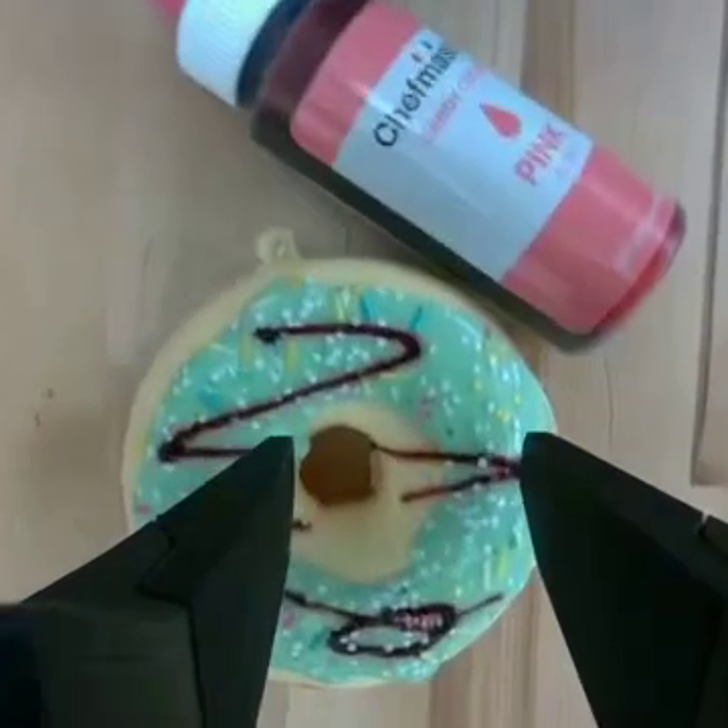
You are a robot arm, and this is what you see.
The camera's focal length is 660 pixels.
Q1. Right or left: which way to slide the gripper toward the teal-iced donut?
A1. left

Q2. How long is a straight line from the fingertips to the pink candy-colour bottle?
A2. 5.3 centimetres

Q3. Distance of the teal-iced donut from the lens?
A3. 11.4 centimetres

